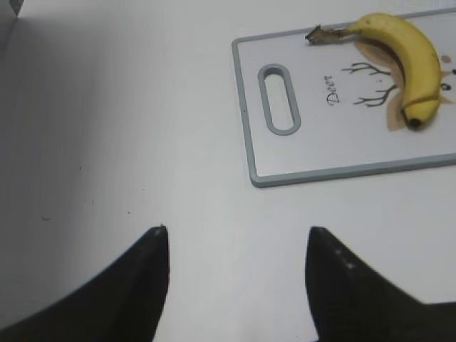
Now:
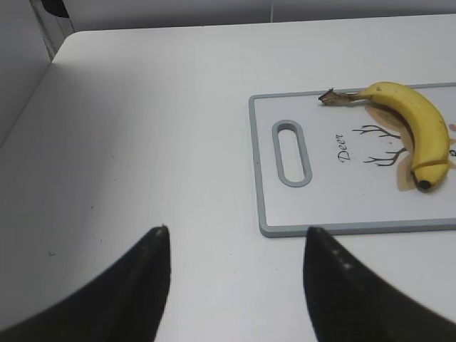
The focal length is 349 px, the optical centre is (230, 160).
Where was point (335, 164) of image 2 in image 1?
[324, 108]
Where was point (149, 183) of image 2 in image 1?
[136, 141]
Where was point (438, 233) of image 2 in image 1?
[427, 170]
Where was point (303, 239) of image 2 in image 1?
[294, 186]
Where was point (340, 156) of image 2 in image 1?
[329, 99]
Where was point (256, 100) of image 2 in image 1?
[239, 44]
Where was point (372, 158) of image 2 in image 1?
[361, 99]
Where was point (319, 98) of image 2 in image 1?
[306, 37]
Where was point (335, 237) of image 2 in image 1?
[326, 182]
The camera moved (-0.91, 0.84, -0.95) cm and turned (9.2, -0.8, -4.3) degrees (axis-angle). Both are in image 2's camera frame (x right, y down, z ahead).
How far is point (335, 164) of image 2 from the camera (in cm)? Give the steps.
Same point in image 1: (324, 108)
Lens distortion: small
Without the rotation = (324, 108) rotated by (-9.2, 0.8, 4.3) degrees = (330, 172)
Disparity in y = 172 − 164 = 8 px, too small to triangulate
Estimated depth ≈ 42.6 cm
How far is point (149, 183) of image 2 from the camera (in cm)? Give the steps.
Same point in image 1: (136, 141)
Lens distortion: small
Without the rotation = (136, 141) rotated by (-9.2, 0.8, 4.3) degrees = (141, 190)
Disparity in x = 141 − 149 = -8 px, too small to triangulate
Estimated depth ≈ 42.8 cm
